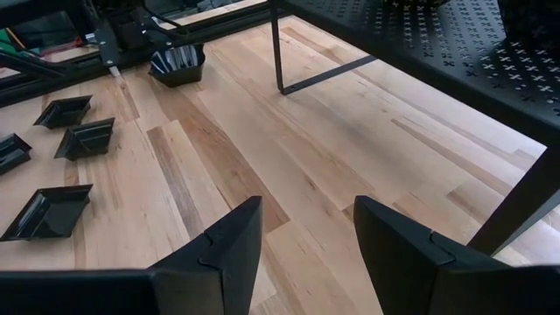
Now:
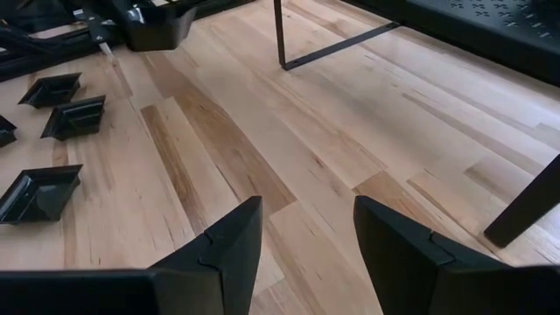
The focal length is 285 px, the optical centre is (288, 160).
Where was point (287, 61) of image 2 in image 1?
[285, 86]
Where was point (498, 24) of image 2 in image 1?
[461, 74]
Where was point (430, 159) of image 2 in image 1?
[415, 183]
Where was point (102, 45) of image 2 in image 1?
[112, 69]
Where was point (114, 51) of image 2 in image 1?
[123, 73]
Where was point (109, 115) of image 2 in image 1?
[117, 136]
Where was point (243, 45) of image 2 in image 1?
[244, 69]
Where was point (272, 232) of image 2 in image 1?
[267, 250]
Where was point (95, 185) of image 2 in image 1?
[104, 204]
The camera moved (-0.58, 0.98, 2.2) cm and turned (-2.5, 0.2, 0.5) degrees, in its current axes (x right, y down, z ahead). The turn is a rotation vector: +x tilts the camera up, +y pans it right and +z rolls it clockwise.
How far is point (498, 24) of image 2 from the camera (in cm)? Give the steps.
Match in image 1: (461, 74)
Lens distortion: small
Corrected for the turn = (461, 74) rotated by (2.5, -0.2, -0.5) degrees = (461, 59)
Disparity in x = 461 - 498 = -37 px
Pixels from centre = 461 - 288 = 173 px
Depth = (focal length · move right - pixels from centre · move ahead) / disparity = (285 · (-0.58) - 173 · 2.2) / (-37) = (-165.3 - 380.6) / (-37) = -545.9 / (-37) = 14.8 cm
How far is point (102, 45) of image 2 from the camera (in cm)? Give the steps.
Match in image 1: (112, 69)
Lens distortion: small
Corrected for the turn = (112, 69) rotated by (2.5, -0.2, -0.5) degrees = (107, 56)
Disparity in y = 56 - 45 = 11 px
Pixels from centre = 56 - 160 = -104 px
Depth = (focal length · move down - pixels from centre · move ahead) / disparity = (285 · 0.98 - (-104) · 2.2) / 11 = (279.3 - (-228.8)) / 11 = 508.1 / 11 = 46.2 cm
